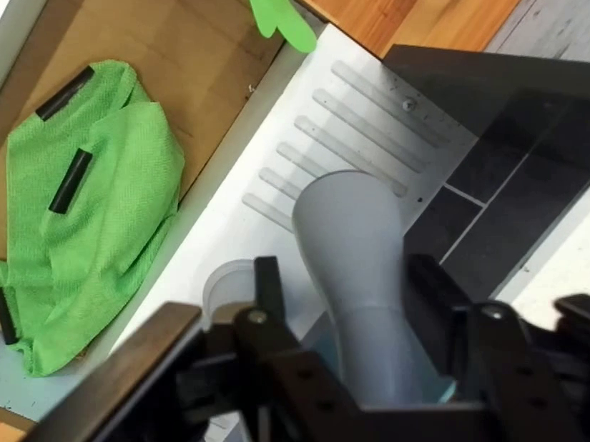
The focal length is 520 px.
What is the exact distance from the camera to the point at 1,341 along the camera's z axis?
1.292 feet

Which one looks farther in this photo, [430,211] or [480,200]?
[430,211]

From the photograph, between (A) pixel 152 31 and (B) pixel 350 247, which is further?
(A) pixel 152 31

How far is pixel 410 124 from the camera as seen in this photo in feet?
1.044

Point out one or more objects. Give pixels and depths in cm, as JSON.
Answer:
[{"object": "green cloth", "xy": [96, 210], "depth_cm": 36.3}]

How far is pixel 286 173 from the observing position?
31.4 cm

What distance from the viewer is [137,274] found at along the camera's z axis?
36.6 centimetres

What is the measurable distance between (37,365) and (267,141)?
25.2 centimetres

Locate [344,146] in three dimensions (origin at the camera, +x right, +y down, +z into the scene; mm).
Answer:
(29, -44, 315)

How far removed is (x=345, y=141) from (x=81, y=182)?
0.186 metres

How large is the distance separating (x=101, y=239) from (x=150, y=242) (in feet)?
0.121

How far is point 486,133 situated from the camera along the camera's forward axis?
0.980 ft

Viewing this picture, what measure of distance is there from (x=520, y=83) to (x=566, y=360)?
10.9 cm

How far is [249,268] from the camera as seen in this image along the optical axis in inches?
12.40

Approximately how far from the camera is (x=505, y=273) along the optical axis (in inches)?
9.91

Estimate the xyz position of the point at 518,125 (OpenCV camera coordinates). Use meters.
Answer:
(0.099, -0.042, 0.240)

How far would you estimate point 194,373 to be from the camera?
10.9 centimetres

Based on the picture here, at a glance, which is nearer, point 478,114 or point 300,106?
point 478,114
